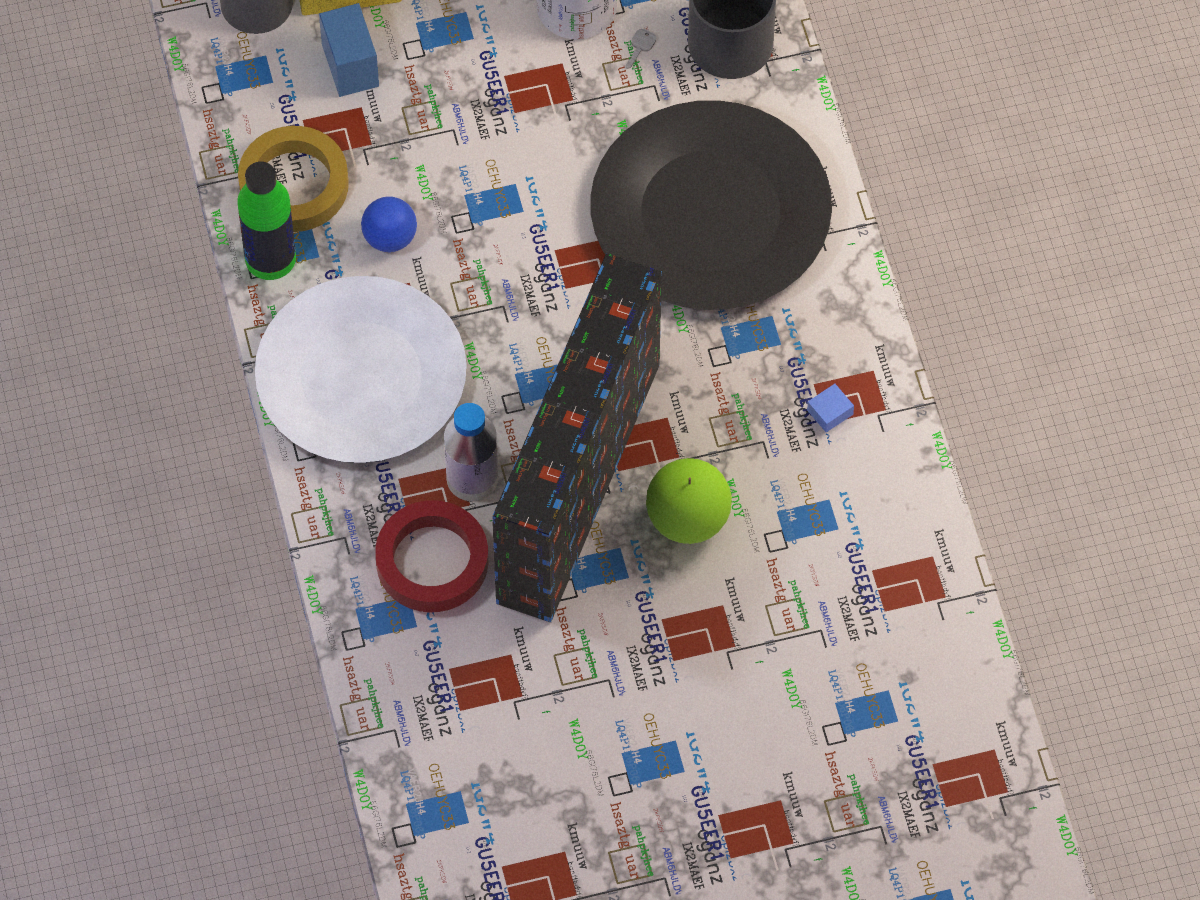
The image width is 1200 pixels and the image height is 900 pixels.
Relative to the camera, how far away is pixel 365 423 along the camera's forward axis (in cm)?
484.8

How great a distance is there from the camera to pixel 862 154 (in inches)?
226.80

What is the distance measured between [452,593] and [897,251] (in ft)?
3.74

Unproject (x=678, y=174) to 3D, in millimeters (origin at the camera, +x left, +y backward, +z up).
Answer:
(-80, -4978, 280)

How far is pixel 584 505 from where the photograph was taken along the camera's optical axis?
185.77 inches

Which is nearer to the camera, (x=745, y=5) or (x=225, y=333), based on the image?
(x=745, y=5)

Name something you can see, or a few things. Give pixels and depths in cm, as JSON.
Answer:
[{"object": "plate", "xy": [713, 203], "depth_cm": 496.3}, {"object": "key", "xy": [641, 44], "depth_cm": 504.9}]

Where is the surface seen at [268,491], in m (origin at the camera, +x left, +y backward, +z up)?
(0.376, -5.559, -0.047)

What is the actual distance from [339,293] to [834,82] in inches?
42.83

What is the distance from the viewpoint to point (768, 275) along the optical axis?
4915 millimetres

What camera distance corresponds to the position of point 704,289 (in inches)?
193.25

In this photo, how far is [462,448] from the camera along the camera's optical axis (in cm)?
472.6

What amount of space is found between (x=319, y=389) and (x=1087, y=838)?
3.510ft

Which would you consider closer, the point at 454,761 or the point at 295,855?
the point at 454,761

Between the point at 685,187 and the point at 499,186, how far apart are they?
0.619 ft

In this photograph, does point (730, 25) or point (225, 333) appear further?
point (225, 333)

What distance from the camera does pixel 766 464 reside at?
4.83 metres

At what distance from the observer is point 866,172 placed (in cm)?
575.0
